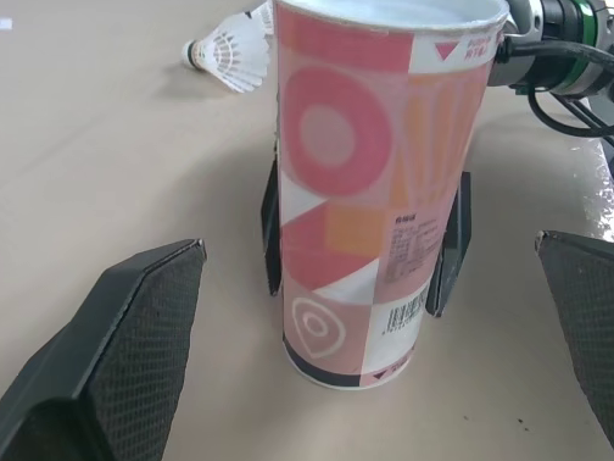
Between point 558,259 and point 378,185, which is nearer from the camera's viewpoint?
point 558,259

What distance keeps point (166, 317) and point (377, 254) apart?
0.091m

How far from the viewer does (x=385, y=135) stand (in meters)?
0.133

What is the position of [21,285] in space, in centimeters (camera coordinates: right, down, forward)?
(-14.3, 2.8, 24.4)

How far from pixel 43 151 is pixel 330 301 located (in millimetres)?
275

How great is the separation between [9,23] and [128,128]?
12.51 inches

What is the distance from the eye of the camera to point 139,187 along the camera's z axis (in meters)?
0.316

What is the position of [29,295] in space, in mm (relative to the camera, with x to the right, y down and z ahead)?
(-136, 32, 239)

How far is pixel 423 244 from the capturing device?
16.3 cm

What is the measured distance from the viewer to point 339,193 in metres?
0.147

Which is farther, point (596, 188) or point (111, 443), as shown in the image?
point (596, 188)

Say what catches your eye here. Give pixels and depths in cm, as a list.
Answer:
- tube (373, 189): 14.4 cm

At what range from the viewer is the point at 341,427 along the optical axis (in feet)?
0.621

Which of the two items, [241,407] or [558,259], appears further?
[241,407]

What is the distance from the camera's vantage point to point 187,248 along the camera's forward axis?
3.63 inches

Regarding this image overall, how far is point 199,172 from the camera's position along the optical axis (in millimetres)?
332

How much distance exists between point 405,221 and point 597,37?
0.905ft

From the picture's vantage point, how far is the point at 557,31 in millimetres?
318
